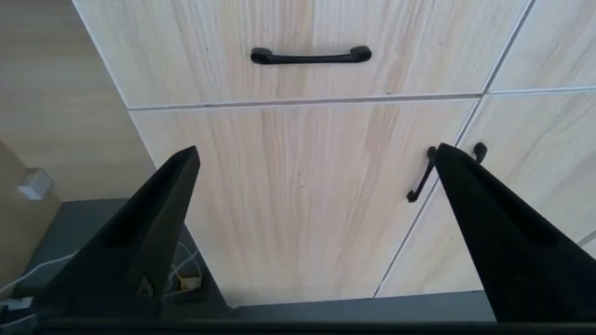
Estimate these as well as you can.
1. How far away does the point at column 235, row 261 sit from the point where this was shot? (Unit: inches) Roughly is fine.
Approximately 27 in
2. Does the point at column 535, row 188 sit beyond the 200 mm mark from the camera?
Yep
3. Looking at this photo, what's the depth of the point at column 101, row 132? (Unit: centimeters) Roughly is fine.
Approximately 103 cm
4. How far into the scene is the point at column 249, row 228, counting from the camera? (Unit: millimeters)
Approximately 571 mm
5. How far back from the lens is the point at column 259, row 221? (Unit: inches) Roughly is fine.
Approximately 22 in
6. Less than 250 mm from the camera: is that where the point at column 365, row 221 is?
Nope
